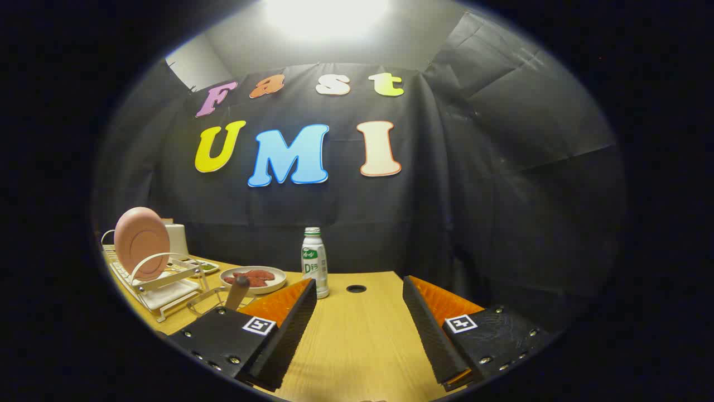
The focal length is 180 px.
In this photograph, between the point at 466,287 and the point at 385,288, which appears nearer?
the point at 385,288

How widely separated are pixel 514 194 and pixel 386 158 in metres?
0.488

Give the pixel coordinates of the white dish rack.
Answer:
[161, 285]

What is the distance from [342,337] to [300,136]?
0.778 meters

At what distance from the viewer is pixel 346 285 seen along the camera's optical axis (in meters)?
0.428

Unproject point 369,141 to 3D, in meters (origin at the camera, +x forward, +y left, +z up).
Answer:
(0.696, -0.027, 0.310)

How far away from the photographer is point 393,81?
30.65 inches

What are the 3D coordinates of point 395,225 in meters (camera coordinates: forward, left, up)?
(0.653, -0.117, -0.073)

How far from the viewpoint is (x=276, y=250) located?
62.4 centimetres

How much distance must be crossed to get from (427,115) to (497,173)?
457 mm

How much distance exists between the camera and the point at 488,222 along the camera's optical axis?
1.522 feet

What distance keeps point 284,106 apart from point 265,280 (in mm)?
846

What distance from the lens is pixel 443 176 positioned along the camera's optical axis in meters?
0.638

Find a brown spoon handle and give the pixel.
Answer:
(237, 291)

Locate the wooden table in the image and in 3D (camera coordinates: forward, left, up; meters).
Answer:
(357,340), at (0.191, 0.008, -0.211)

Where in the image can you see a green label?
[314, 261]

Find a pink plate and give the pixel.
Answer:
(141, 240)

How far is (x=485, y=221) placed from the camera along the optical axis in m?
0.479

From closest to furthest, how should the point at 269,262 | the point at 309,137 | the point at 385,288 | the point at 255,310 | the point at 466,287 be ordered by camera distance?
the point at 255,310 < the point at 385,288 < the point at 466,287 < the point at 269,262 < the point at 309,137

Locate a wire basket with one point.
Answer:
[208,302]

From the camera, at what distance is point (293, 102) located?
2.310 ft

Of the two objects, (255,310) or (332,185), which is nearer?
(255,310)

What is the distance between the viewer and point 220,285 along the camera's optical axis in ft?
1.067
